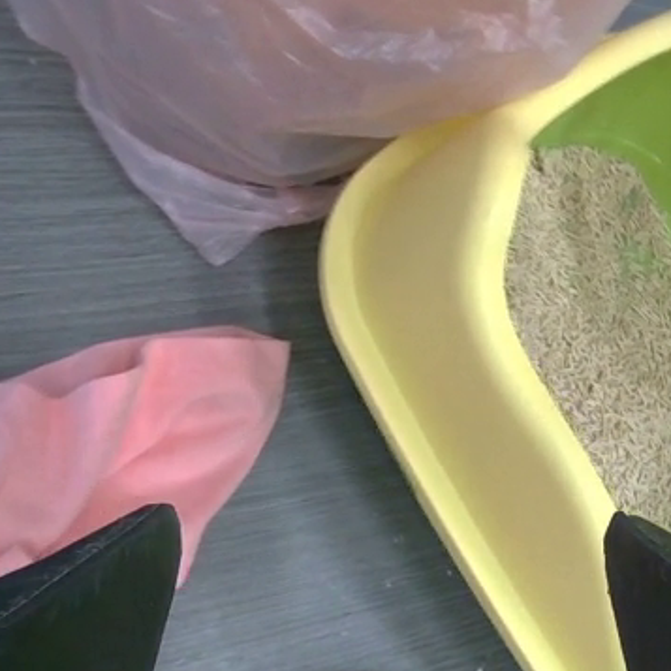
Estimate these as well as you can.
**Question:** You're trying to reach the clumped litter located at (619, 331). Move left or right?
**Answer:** Right

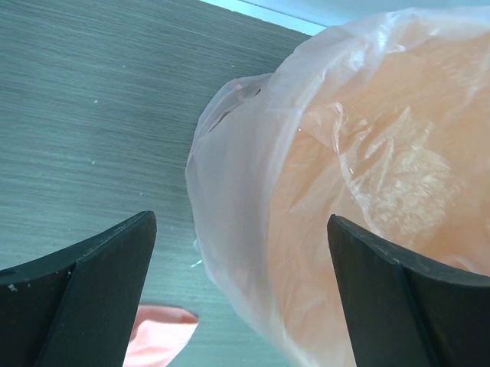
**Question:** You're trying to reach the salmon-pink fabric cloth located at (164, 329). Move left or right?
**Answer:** Left

